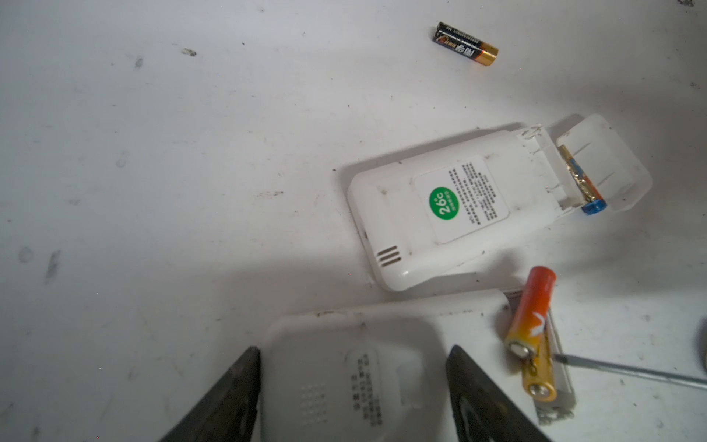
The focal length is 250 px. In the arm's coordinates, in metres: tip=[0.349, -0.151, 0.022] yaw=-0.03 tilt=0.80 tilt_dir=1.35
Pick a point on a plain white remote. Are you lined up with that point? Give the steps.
Plain white remote: pixel (401, 318)
Spot straight below the gripper: (349, 359)
Gap right in the image ≈ 0.022 m
Gap up in the image ≈ 0.014 m
Image right, in the arm's axes = (cos(yaw), sin(yaw)) = (cos(-0.03), sin(-0.03)) = (1.000, -0.030)
Image up, in the arm's axes = (-sin(yaw), cos(yaw)) = (0.030, 1.000)
Move = gap right × image right + gap up × image up = 0.022 × (1.000, -0.030) + 0.014 × (0.030, 1.000) = (0.022, 0.013) m
Goal = tip + move = (0.349, -0.151) + (0.022, 0.013) = (0.371, -0.138) m
Distance to move = √(0.022² + 0.013²) = 0.026 m
Lined up (within 0.02 m)? 0.026 ≥ 0.02, so no
